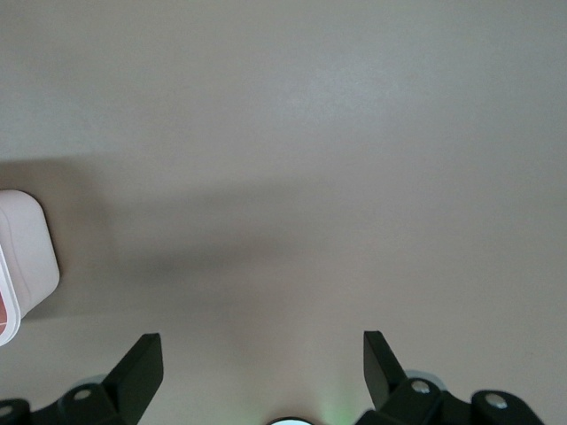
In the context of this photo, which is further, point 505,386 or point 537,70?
point 505,386

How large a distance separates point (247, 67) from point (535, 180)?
498mm

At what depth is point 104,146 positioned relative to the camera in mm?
558

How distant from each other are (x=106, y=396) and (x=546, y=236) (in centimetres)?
68.6

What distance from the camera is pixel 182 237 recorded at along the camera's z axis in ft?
1.94

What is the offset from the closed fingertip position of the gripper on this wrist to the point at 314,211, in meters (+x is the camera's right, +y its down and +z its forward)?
(0.058, -0.064, 0.413)

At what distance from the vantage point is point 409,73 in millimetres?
523

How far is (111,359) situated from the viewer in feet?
2.13

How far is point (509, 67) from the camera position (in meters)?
0.52

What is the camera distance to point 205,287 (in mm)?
613

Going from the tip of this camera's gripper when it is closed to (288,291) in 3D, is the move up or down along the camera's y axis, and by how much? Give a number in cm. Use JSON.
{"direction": "down", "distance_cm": 7.9}

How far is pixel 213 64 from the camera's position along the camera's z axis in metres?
0.53

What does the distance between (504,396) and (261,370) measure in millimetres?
618

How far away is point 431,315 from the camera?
61.8 centimetres

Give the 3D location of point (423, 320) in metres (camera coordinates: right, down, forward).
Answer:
(0.250, 0.193, 0.620)

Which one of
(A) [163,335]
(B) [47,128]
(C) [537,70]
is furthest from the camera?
(A) [163,335]

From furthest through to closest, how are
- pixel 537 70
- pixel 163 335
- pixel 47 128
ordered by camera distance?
pixel 163 335, pixel 47 128, pixel 537 70

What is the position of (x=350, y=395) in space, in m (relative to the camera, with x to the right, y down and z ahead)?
(0.126, 0.353, 0.661)

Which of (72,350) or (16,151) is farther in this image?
(72,350)

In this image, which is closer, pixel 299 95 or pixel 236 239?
pixel 299 95

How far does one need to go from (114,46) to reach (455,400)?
610mm

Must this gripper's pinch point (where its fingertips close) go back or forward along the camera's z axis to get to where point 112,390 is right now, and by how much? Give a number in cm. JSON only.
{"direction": "back", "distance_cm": 4.8}

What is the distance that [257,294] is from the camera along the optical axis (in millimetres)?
615

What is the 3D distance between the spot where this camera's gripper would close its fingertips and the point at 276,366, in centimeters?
53.7

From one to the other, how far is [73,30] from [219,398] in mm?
689

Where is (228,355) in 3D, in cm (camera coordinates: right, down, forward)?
(-10.9, 26.8, 64.5)

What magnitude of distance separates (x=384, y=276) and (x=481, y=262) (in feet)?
0.56
